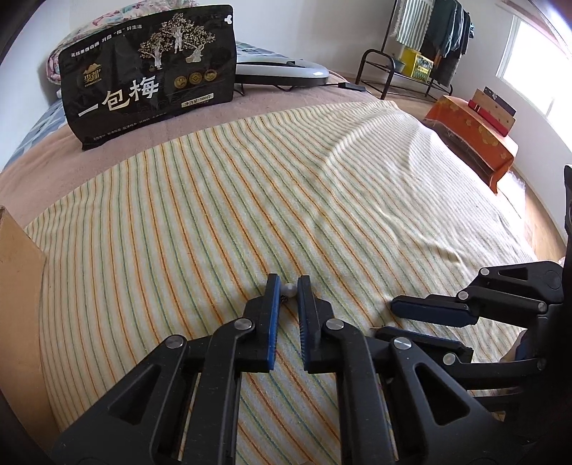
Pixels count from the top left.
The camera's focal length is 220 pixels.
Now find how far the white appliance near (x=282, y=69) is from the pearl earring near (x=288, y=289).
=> 34 cm
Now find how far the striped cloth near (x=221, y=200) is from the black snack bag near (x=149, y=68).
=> 21 cm
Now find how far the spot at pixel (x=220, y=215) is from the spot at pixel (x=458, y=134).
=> 167 cm
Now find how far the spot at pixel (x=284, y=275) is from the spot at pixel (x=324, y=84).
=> 39 cm
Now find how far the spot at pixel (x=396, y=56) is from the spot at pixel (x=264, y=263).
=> 223 cm
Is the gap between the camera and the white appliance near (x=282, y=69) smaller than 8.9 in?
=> No
